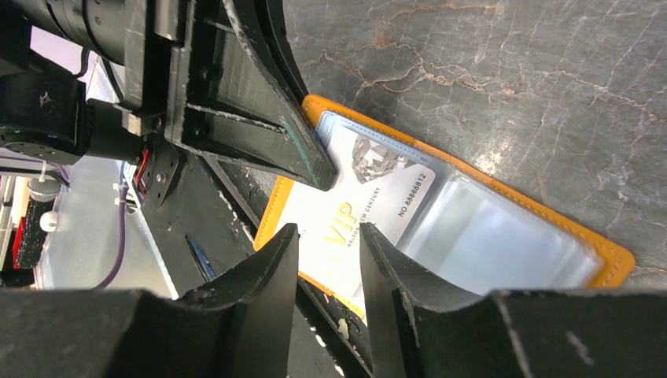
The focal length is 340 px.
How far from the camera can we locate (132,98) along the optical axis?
0.156 metres

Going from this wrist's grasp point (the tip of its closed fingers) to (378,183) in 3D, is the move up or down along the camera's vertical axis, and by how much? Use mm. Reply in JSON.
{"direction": "up", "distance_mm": 21}

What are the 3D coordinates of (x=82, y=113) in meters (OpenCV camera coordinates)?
(-0.250, -0.077, 0.337)

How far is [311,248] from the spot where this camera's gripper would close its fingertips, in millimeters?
47

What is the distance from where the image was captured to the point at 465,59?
0.172m

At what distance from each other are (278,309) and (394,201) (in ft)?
0.317

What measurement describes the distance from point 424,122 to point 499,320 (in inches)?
6.41

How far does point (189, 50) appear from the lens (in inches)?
5.93

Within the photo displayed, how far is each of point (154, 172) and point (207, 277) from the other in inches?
5.95

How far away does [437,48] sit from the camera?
0.182 meters

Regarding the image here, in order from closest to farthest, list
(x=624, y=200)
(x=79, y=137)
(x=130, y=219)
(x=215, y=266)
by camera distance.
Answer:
1. (x=624, y=200)
2. (x=215, y=266)
3. (x=79, y=137)
4. (x=130, y=219)

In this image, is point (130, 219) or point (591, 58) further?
point (130, 219)

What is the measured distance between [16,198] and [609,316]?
103.7 centimetres

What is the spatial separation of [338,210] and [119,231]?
0.344m

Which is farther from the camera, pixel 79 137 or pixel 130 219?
pixel 130 219

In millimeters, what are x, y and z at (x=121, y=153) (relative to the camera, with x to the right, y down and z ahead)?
(-232, -41, 372)

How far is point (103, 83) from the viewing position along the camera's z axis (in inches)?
21.43

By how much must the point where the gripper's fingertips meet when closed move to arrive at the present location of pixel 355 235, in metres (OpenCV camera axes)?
(0.014, 0.007, 0.033)

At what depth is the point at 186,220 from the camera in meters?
0.332

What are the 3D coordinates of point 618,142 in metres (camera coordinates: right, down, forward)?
(0.111, -0.019, 0.130)

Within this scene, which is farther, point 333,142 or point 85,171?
point 85,171

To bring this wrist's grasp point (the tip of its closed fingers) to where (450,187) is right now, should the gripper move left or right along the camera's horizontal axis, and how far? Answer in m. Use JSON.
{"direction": "right", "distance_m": 0.056}

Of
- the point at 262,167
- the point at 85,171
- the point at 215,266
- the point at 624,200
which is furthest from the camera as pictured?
the point at 85,171

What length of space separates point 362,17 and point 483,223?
151mm

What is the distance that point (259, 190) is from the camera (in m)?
0.277

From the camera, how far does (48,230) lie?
0.668m

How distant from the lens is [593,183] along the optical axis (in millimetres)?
134
